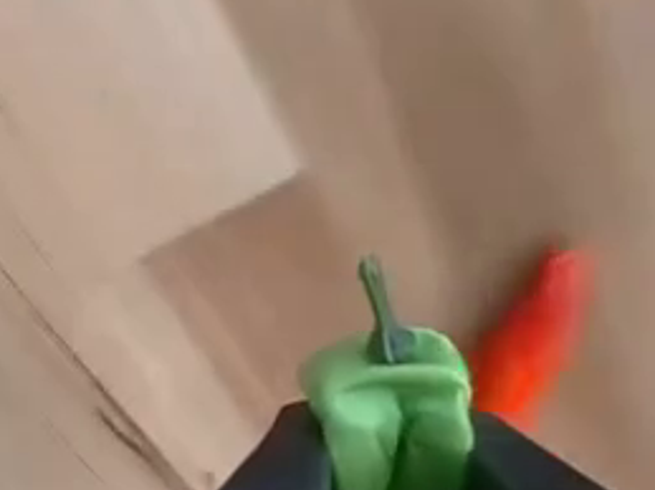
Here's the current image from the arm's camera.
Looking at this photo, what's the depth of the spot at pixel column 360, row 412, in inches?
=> approximately 3.6 inches
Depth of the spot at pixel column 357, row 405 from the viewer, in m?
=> approximately 0.091 meters
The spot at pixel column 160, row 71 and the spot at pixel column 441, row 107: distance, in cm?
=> approximately 4.6 centimeters
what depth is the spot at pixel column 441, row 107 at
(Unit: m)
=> approximately 0.140 meters
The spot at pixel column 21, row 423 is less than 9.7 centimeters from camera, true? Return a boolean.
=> false
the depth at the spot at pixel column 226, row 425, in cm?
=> approximately 15.6 centimeters
